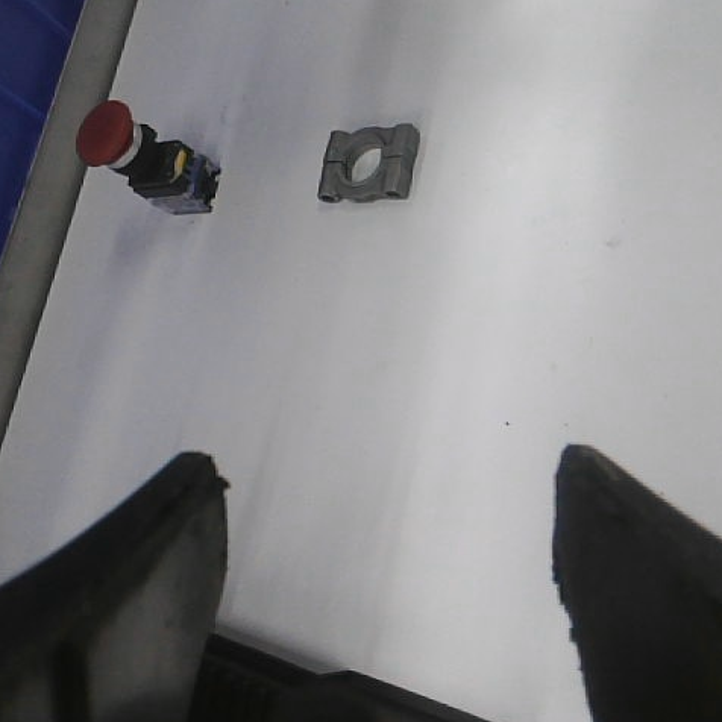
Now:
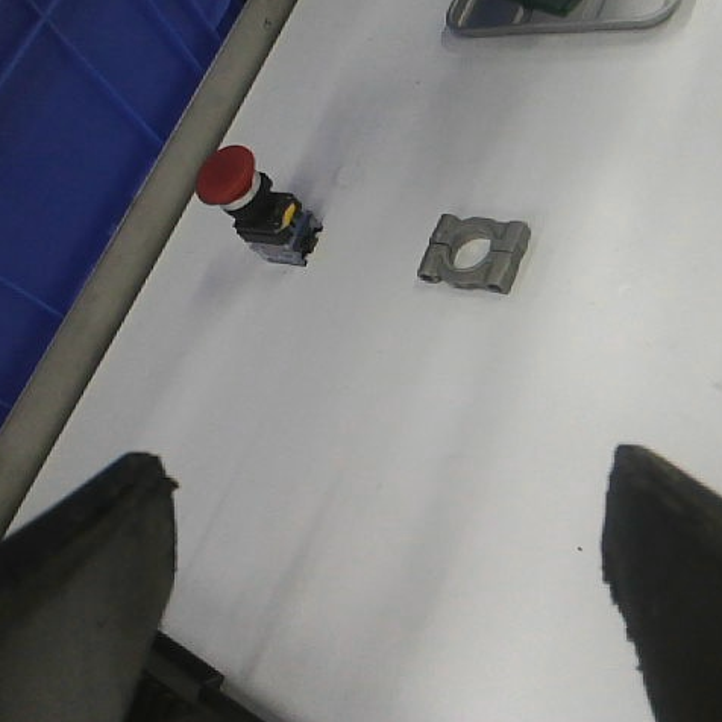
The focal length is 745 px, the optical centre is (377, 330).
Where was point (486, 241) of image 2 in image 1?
[377, 150]
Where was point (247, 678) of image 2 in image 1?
[228, 609]
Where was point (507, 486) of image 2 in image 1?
[434, 381]
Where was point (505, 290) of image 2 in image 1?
[404, 194]
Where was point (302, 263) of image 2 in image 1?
[207, 209]
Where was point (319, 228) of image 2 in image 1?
[217, 171]
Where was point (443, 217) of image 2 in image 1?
[333, 134]
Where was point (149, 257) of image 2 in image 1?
[57, 234]
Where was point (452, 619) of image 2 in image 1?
[403, 515]
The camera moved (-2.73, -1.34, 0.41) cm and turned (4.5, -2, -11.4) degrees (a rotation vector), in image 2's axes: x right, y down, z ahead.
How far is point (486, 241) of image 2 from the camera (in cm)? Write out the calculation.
Match in image 1: (377, 150)
Lens distortion: small
Corrected for the turn = (377, 150) rotated by (-4.5, 2, 11.4) degrees = (432, 216)
Disparity in x = 432 - 486 = -54 px
Pixels from centre = 432 - 377 = 55 px
Depth = (focal length × move right - pixels from centre × move ahead) / disparity = (745 × (-2.73) - 55 × 0.41) / (-54) = (-2033.85 - 22.55) / (-54) = -2056.4 / (-54) = 38.1 cm
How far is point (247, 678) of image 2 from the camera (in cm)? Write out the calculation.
Match in image 1: (228, 609)
Lens distortion: small
Corrected for the turn = (228, 609) rotated by (-4.5, 2, 11.4) degrees = (191, 641)
Disparity in x = 191 - 247 = -56 px
Pixels from centre = 191 - 377 = -186 px
Depth = (focal length × move right - pixels from centre × move ahead) / disparity = (745 × (-2.73) - (-186) × 0.41) / (-56) = (-2033.85 - (-76.26)) / (-56) = -1957.59 / (-56) = 35.0 cm
